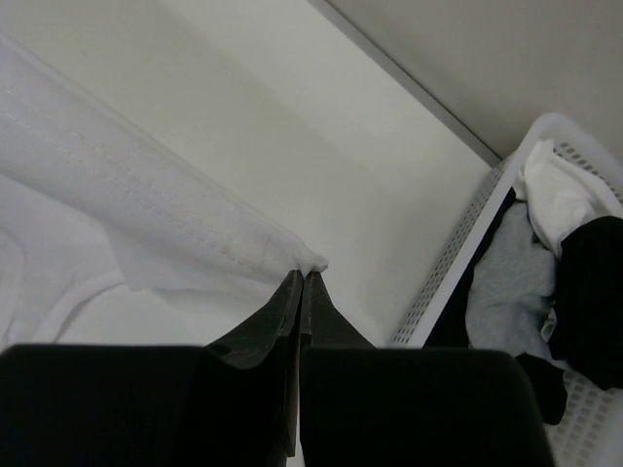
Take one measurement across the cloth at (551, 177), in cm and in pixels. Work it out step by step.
Real size ≈ 9.8 cm
Edges: (533, 148), (581, 224)
Apparent size = sqrt((581 - 533)^2 + (224 - 148)^2) = 90 px
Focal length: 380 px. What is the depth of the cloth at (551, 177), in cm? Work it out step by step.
Distance = focal length * real size / apparent size = 380 * 9.8 / 90 = 41.4 cm
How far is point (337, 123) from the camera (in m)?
0.442
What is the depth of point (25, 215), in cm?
33.9
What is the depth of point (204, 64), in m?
0.400
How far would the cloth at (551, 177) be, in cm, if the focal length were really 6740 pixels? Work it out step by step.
Distance = focal length * real size / apparent size = 6740 * 9.8 / 90 = 733.9 cm
